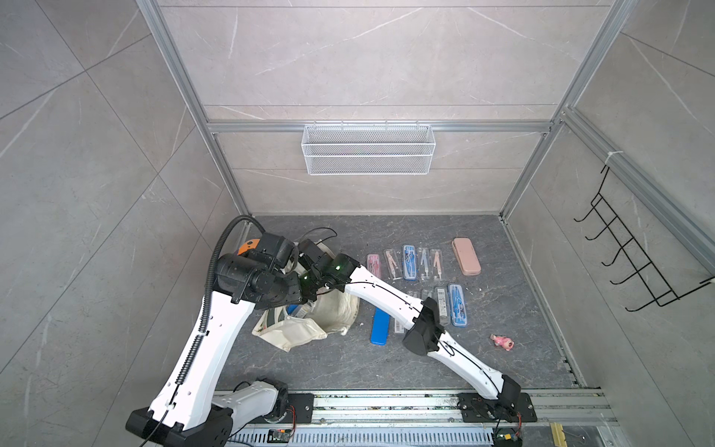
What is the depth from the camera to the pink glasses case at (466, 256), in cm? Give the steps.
Opposite edges: (460, 237), (473, 275)
Real span ≈ 16.4 cm
Apparent span = √((473 - 460)² + (275 - 237)²) = 40 px
Focal length ≈ 270 px
Depth = focal length × real span / apparent span = 270 × 16.4 / 40 = 110.7 cm
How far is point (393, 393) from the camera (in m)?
0.784
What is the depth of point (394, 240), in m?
1.142
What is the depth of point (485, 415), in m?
0.738
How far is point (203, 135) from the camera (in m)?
0.938
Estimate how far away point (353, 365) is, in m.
0.828
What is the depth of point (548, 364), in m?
0.833
